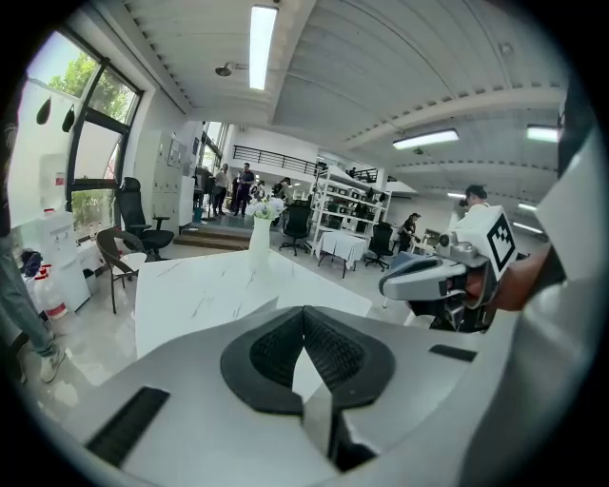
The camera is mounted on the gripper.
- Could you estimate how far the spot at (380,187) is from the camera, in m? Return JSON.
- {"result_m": 3.91}
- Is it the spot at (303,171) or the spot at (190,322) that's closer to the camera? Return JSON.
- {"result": "spot at (190,322)"}
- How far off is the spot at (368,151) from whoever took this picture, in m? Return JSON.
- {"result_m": 3.38}
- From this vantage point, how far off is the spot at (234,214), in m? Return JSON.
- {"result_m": 4.63}
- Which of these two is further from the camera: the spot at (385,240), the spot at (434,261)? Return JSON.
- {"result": "spot at (385,240)"}
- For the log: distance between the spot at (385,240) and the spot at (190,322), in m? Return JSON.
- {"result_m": 3.97}
